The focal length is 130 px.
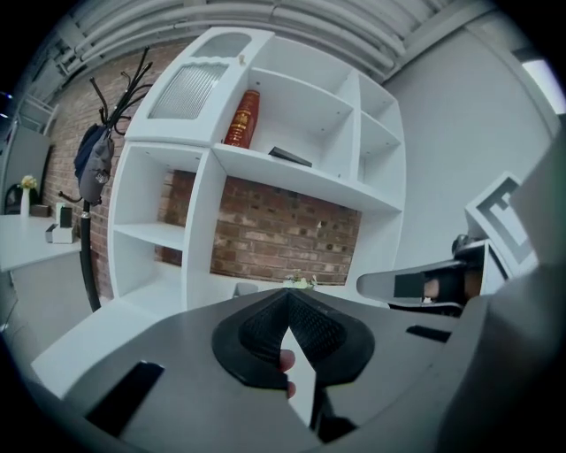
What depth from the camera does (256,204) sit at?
0.596 meters

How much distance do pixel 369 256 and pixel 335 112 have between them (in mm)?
634

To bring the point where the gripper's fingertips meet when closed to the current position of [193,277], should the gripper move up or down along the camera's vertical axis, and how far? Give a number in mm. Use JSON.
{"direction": "down", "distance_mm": 91}

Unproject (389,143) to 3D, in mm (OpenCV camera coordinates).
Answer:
(478, -377, 458)

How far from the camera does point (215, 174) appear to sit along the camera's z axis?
13.94 inches

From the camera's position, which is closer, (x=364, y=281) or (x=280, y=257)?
(x=364, y=281)

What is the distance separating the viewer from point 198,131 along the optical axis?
0.240 m

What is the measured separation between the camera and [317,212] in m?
0.667

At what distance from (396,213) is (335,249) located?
362 millimetres

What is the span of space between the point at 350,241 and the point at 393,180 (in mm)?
402

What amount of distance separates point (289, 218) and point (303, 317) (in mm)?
563

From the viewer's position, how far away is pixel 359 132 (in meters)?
0.361

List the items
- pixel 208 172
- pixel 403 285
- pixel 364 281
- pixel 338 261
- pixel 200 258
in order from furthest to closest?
1. pixel 338 261
2. pixel 200 258
3. pixel 208 172
4. pixel 364 281
5. pixel 403 285

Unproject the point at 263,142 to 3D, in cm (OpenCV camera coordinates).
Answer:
(-9.5, -37.0, 52.5)

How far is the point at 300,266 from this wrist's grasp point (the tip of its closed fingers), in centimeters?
58.5

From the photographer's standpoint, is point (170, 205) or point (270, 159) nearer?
point (270, 159)

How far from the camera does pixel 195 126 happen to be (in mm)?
237

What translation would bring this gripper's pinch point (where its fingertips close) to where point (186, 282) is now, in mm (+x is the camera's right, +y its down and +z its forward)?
(-255, 88, 165)

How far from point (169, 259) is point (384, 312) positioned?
2.526 feet

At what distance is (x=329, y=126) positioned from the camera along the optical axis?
0.493m

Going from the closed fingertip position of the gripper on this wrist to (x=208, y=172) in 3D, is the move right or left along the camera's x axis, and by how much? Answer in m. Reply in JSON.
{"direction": "left", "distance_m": 0.203}

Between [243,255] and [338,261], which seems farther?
[338,261]

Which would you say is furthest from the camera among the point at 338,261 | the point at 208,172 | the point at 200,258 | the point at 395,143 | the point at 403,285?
the point at 338,261

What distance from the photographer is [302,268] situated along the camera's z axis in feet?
2.210

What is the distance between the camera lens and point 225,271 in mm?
586

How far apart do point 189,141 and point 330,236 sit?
2.299 ft

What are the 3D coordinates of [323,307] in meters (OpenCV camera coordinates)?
(0.024, 0.051, 0.074)
